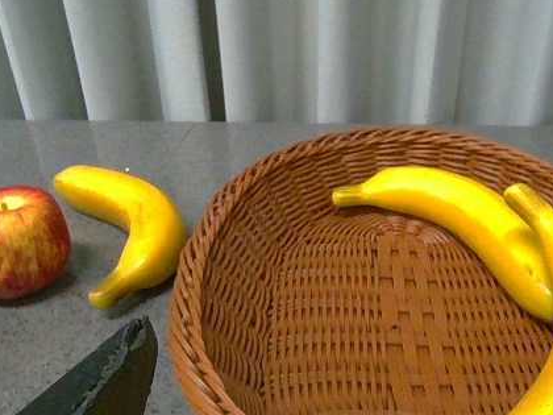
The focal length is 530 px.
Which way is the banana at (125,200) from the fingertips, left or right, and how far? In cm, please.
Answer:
left by 14.6cm
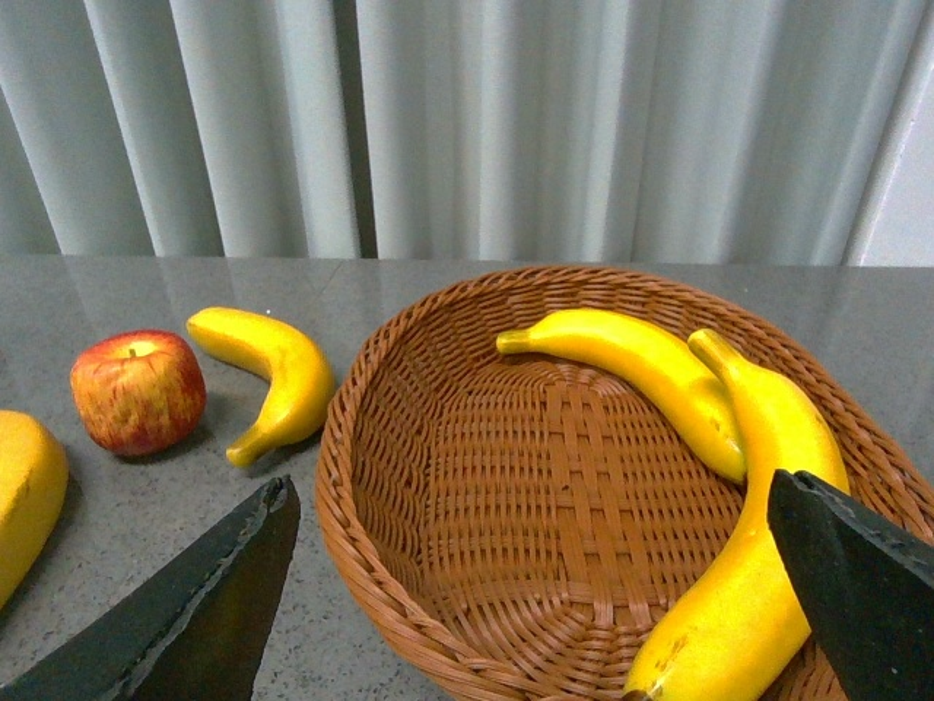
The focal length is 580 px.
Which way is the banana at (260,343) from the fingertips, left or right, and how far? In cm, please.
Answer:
left by 15.0cm
